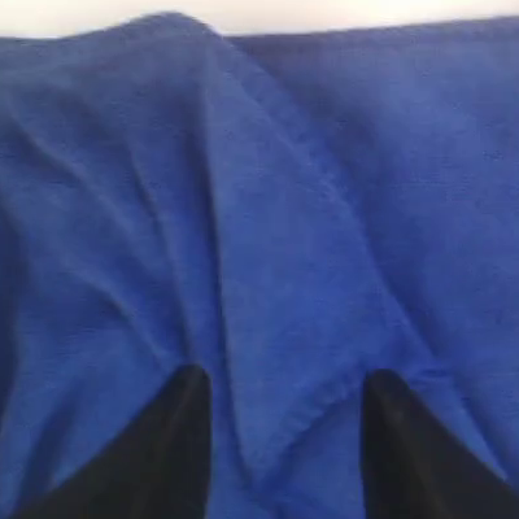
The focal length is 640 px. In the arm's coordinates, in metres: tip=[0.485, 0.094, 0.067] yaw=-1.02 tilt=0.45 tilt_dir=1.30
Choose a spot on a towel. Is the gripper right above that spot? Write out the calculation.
Towel: pixel (492, 199)
Spot straight below the gripper: (337, 367)
Gap right in the image ≈ 0.037 m
Gap up in the image ≈ 0.045 m
Image right, in the arm's axes = (cos(yaw), sin(yaw)) = (cos(-1.02), sin(-1.02)) = (0.523, -0.852)
Image up, in the arm's axes = (-sin(yaw), cos(yaw)) = (0.852, 0.523)
Move = gap right × image right + gap up × image up = 0.037 × (0.523, -0.852) + 0.045 × (0.852, 0.523) = (0.058, -0.008) m
New position = tip + move = (0.485, 0.094) + (0.058, -0.008) = (0.543, 0.086) m
Distance to move = √(0.058² + (-0.008)²) = 0.059 m
Lined up (within 0.02 m)? 0.059 ≥ 0.02, so no
